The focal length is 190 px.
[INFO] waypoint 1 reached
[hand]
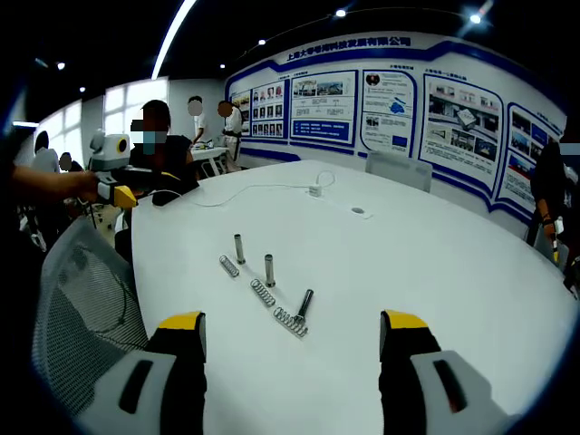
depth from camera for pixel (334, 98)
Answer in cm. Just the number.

210.0

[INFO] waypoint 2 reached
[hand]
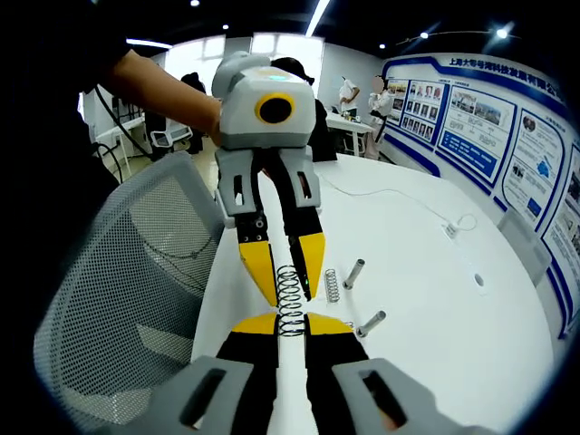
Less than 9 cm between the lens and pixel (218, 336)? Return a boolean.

false

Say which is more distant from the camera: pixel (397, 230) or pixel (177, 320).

pixel (397, 230)

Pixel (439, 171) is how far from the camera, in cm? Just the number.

210.3

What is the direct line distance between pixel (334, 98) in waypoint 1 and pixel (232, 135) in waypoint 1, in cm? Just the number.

151.8

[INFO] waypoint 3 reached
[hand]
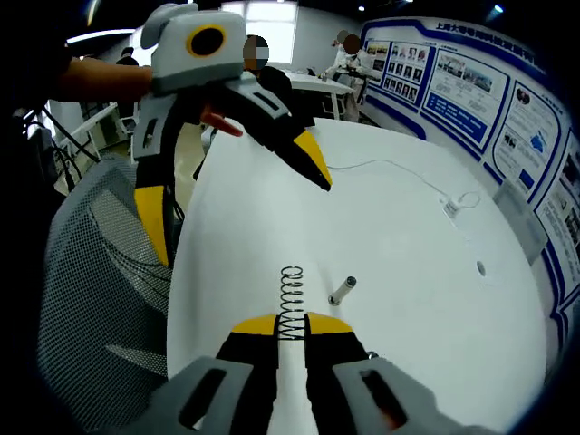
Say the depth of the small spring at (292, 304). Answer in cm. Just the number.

21.4

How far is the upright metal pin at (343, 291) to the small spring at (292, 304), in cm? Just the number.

6.4

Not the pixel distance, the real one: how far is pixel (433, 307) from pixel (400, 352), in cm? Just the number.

9.7

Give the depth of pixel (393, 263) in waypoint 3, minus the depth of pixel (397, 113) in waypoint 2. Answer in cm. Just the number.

-269.9

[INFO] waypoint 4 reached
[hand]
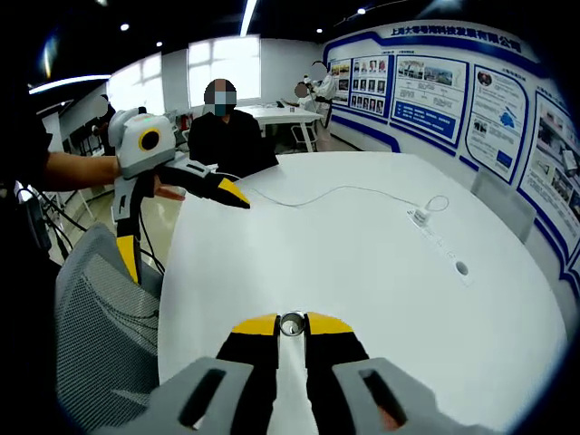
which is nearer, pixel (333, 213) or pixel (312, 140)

pixel (333, 213)

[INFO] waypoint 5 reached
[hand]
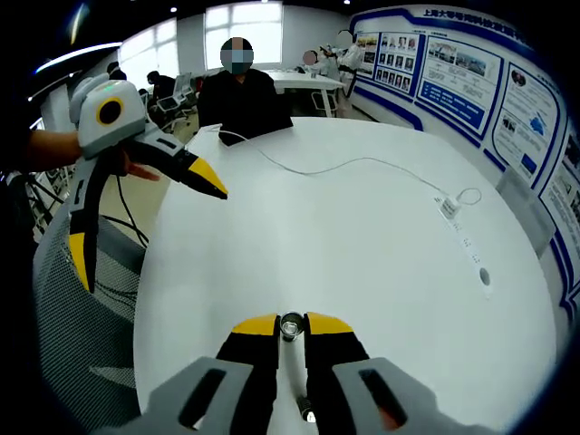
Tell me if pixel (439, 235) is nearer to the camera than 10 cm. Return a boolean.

false

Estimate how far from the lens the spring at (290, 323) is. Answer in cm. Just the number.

11.6

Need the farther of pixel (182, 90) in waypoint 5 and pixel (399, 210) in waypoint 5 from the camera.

pixel (182, 90) in waypoint 5

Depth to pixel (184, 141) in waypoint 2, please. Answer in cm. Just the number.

263.8

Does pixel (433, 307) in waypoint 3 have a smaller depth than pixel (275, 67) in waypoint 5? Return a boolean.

true

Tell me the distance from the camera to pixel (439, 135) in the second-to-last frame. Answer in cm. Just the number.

154.1

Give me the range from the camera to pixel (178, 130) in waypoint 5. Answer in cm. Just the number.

254.1

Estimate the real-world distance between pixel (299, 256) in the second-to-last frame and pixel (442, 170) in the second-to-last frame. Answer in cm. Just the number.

229.3

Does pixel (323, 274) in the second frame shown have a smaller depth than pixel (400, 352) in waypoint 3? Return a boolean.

false

